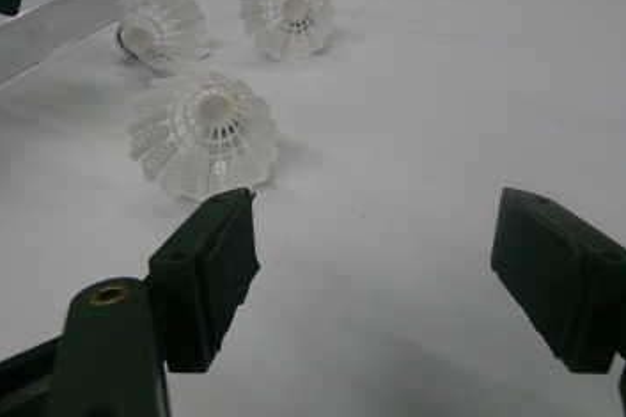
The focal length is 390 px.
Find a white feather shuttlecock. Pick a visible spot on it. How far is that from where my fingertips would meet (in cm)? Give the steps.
Where the fingertips would meet: at (373, 226), depth ~ 11.2 cm
White feather shuttlecock: at (162, 34), depth ~ 28.5 cm
Forward = object depth - fingertip depth = 28.5 - 11.2 = 17.3 cm
Right of the fingertips ~ -14.4 cm
Down from the fingertips ~ -13.2 cm
Straight-line distance = sqrt(forward**2 + right**2 + down**2) = sqrt(17.3**2 + (-14.4)**2 + (-13.2)**2) = 26.1 cm
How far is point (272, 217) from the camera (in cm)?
17.6
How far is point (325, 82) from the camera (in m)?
0.250
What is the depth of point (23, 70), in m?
0.331
